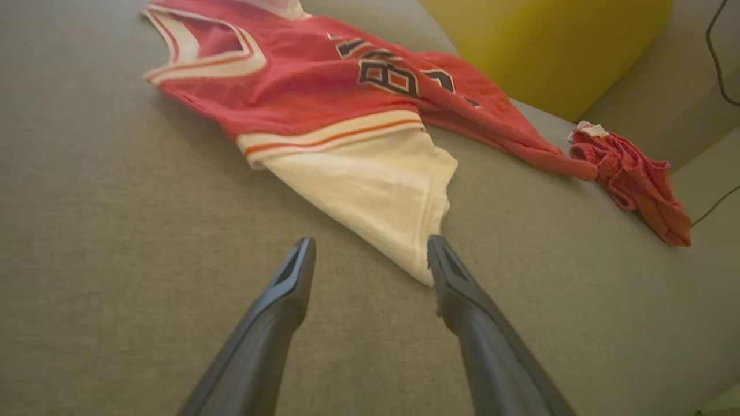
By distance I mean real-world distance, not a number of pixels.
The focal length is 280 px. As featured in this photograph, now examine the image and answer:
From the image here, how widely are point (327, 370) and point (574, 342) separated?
169 mm

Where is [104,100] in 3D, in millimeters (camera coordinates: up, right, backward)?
(60, -158, -164)

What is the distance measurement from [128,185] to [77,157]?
0.101 ft

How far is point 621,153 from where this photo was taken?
0.335 m

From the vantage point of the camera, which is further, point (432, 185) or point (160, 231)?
point (432, 185)

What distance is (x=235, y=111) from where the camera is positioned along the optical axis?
0.179m

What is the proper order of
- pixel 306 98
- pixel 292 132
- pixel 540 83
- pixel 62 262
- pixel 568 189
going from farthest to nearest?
pixel 540 83 > pixel 568 189 > pixel 306 98 > pixel 292 132 > pixel 62 262

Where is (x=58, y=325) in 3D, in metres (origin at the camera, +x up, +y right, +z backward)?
(-0.047, -0.114, -0.097)

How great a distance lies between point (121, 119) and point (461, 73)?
1.161 feet

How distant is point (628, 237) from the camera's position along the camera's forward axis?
0.291 meters

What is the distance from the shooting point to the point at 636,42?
21.96 inches

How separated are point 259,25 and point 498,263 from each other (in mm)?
293

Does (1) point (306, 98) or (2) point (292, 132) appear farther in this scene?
(1) point (306, 98)

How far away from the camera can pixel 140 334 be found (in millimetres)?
106

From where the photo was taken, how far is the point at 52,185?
12.4cm

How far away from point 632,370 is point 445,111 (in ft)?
0.824

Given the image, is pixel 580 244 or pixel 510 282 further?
pixel 580 244

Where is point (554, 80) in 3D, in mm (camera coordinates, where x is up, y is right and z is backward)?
(267, 418, -618)

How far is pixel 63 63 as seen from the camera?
6.87 inches

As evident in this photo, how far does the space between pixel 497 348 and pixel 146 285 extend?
13.2cm

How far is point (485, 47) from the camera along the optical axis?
660 millimetres

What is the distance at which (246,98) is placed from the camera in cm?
19.0

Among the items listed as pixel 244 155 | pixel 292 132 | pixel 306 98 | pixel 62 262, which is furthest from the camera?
pixel 306 98
